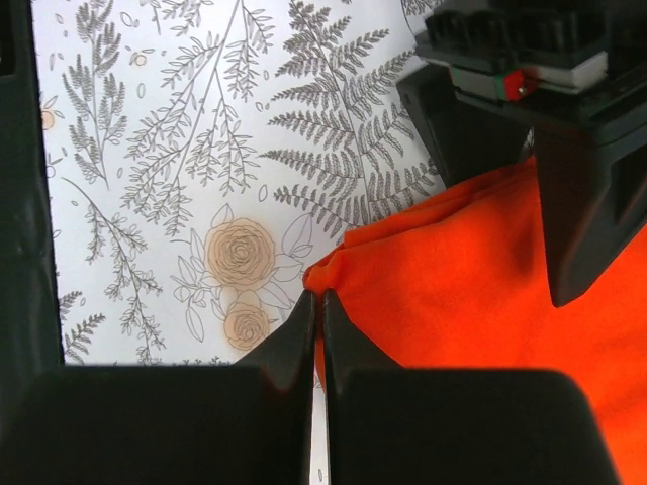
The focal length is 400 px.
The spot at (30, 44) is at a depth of 0.225 meters.
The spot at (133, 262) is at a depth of 0.227 meters.
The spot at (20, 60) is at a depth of 0.227 meters.
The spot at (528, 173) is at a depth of 0.179 meters.
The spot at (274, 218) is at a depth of 0.216 meters.
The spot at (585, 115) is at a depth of 0.092 meters.
